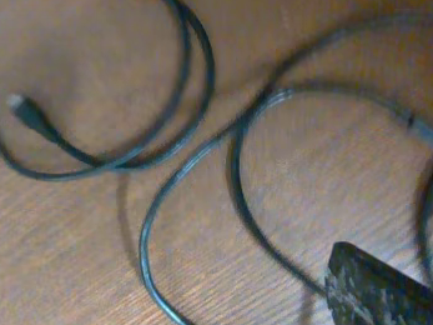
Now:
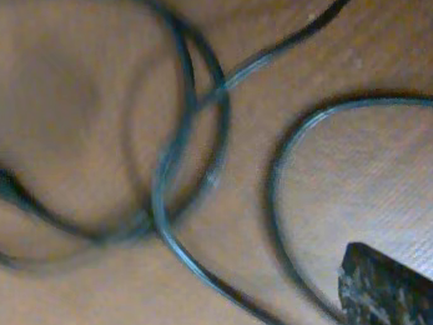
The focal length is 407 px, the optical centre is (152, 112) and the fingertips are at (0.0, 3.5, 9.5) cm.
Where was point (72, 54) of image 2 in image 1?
[99, 27]
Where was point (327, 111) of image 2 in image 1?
[287, 91]
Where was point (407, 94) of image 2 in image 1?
[348, 86]
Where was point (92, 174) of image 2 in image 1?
[103, 117]
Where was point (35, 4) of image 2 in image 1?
out of view
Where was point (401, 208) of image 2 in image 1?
[334, 171]
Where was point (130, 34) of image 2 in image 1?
[145, 16]
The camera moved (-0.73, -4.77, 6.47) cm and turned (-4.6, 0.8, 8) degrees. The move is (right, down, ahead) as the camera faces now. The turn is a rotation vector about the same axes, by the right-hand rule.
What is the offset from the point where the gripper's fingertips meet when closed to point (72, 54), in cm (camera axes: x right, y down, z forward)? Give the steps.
Match in image 1: (99, 27)
Lens distortion: small
Corrected for the turn = (99, 27) rotated by (4.6, -0.8, -8) degrees = (78, 1)
Disparity in y = 1 − 54 = -53 px
Pixels from centre = 1 − 112 = -111 px
Depth = (focal length × move down − pixels from centre × move ahead) ÷ disparity = (407 × (-4.77) − (-111) × 6.47) ÷ (-53) = (-1941.39 − (-718.17)) ÷ (-53) = -1223.22 ÷ (-53) = 23.1 cm
Right of the camera = (x − centre x) × depth ÷ focal length = (72 − 152) × 23.1 ÷ 407 = -4.5 cm
Down from the camera = (y − centre y) × depth ÷ focal length = (54 − 112) × 23.1 ÷ 407 = -3.3 cm
Offset = (right, down, depth) − fingertips = (-4.5, -3.3, 23.1) − (0.0, 3.5, 9.5) = (-4.5, -6.8, 13.6) cm
Would the fingertips close on that exact spot? no
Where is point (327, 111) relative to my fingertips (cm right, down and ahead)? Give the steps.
Match in image 1: (287, 91)
Lens distortion: small
Corrected for the turn = (287, 91) rotated by (4.6, -0.8, -8) degrees = (275, 40)
Disparity in y = 40 − 111 = -71 px
Pixels from centre = 40 − 112 = -72 px
Depth = (focal length × move down − pixels from centre × move ahead) ÷ disparity = (407 × (-4.77) − (-72) × 6.47) ÷ (-71) = (-1941.39 − (-465.84)) ÷ (-71) = -1475.55 ÷ (-71) = 20.8 cm
Right of the camera = (x − centre x) × depth ÷ focal length = (327 − 152) × 20.8 ÷ 407 = 8.9 cm
Down from the camera = (y − centre y) × depth ÷ focal length = (111 − 112) × 20.8 ÷ 407 = -0.1 cm
Offset = (right, down, depth) − fingertips = (8.9, -0.1, 20.8) − (0.0, 3.5, 9.5) = (8.9, -3.6, 11.3) cm
Would the fingertips close on that exact spot? no
